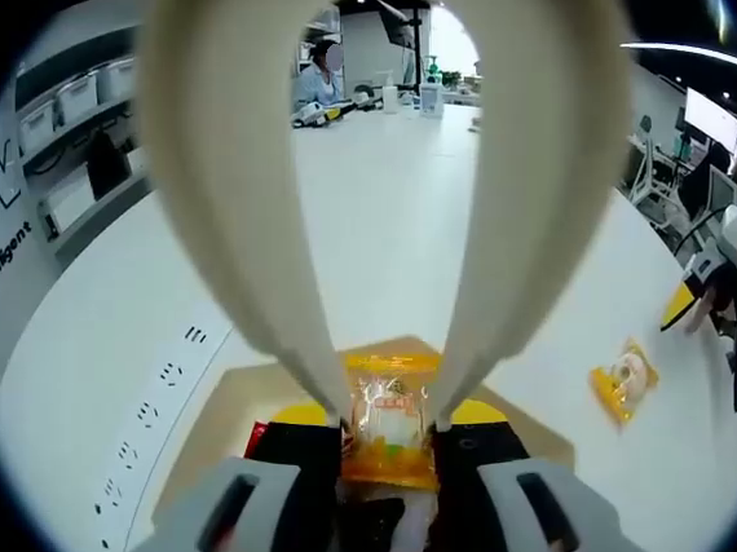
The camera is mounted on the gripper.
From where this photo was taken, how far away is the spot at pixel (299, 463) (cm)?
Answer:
6.4
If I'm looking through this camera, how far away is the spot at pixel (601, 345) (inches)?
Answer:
6.1
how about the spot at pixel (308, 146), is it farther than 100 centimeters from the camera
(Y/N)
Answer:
N.
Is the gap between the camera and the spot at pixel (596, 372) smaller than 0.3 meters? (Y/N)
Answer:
Y.
